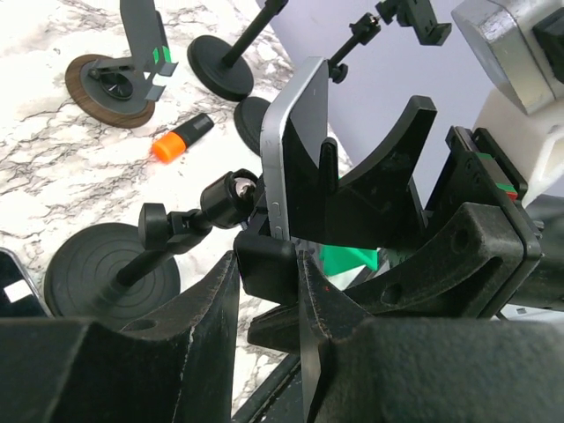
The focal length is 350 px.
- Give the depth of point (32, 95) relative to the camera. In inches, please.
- Approximately 12.9 inches
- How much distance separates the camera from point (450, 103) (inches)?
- Approximately 23.9 inches
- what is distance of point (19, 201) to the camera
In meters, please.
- Approximately 0.285 meters
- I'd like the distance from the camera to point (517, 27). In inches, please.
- Approximately 4.3 inches
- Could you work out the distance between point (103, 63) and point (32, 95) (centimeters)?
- Approximately 7.5 centimeters
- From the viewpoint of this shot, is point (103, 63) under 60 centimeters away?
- Yes
